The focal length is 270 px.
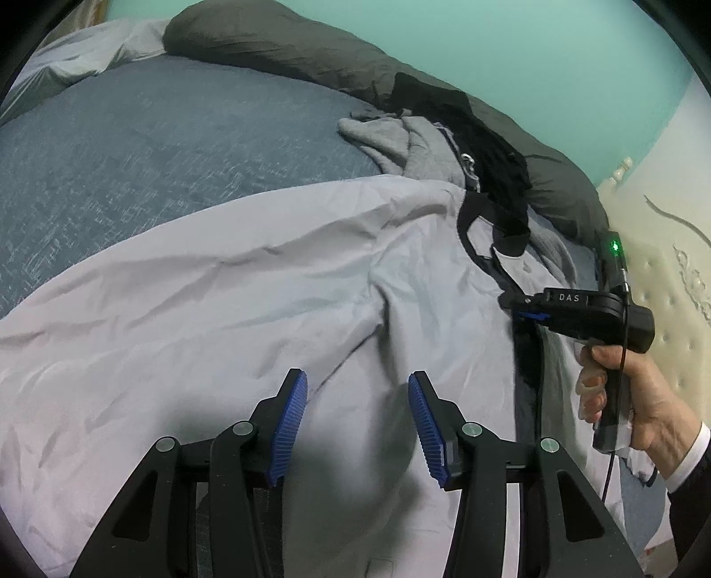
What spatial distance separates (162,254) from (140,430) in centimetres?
9.5

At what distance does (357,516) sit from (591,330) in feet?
0.84

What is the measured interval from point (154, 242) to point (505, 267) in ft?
1.35

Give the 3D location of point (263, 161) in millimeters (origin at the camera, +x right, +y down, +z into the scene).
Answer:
(-105, -166, 265)

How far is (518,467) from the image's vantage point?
6.1cm

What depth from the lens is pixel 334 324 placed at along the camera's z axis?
0.15 m

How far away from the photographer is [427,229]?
272 mm

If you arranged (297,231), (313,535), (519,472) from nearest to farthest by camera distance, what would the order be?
(519,472)
(313,535)
(297,231)

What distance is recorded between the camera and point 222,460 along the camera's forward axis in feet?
0.20

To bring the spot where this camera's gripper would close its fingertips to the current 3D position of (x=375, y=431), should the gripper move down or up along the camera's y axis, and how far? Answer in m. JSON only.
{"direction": "down", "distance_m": 0.031}

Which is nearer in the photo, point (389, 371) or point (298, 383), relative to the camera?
point (298, 383)

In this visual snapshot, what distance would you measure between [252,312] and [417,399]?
9.7 centimetres

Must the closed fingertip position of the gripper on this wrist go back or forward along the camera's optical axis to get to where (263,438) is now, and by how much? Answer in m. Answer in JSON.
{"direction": "back", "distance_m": 0.056}

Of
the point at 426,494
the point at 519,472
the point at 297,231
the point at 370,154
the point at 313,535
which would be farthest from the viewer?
the point at 370,154

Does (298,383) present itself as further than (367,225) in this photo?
No

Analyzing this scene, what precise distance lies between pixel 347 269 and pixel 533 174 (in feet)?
2.77

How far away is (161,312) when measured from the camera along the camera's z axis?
12.2 centimetres

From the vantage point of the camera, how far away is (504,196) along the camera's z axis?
41.3 centimetres

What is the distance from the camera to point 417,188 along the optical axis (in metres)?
0.26

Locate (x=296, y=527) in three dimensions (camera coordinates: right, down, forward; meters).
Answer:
(-0.029, 0.105, 0.098)

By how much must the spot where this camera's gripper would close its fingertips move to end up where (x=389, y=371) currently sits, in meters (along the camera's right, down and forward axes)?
(0.020, 0.002, 0.024)

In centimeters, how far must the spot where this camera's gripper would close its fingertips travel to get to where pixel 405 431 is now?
4.1

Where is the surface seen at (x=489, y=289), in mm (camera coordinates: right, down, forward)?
(153, -22, 287)

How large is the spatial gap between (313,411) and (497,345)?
196 millimetres

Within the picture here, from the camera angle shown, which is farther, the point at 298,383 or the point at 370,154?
the point at 370,154

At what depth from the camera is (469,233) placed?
14.50 inches

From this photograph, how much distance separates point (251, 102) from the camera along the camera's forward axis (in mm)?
343
